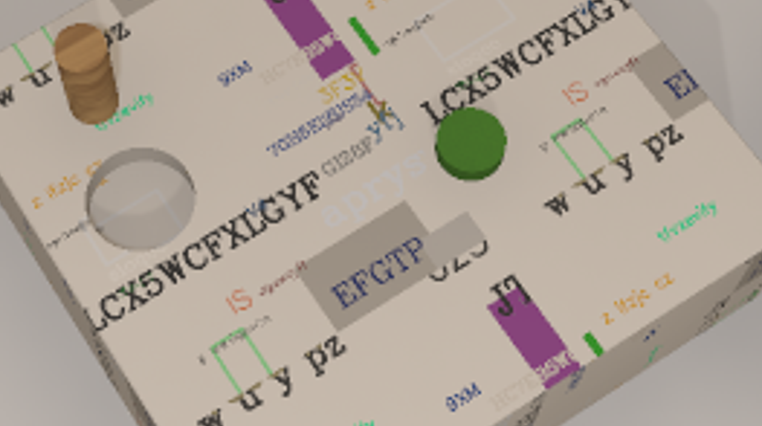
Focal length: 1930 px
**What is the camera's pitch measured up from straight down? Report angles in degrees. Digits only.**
21

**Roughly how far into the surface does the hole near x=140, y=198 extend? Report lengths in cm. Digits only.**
0.9

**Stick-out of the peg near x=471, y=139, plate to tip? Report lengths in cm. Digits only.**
0.6

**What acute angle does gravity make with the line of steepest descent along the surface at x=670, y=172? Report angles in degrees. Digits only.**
90

